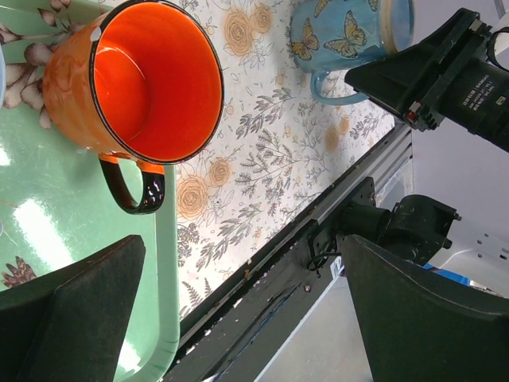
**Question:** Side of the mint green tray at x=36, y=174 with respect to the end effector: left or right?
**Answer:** Should be left.

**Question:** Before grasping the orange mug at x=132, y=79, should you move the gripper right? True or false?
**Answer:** False

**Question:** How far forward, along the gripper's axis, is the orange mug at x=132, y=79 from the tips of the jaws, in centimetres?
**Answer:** 15.0 centimetres in the pointing direction.

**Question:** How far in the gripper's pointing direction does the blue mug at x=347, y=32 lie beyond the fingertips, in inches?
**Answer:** 10.9 inches.

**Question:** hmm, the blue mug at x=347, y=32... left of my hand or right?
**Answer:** Should be right.

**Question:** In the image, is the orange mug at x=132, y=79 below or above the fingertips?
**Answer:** In the image, the orange mug at x=132, y=79 is above the fingertips.

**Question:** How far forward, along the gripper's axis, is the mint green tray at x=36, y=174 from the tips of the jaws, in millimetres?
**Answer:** 73 millimetres more.

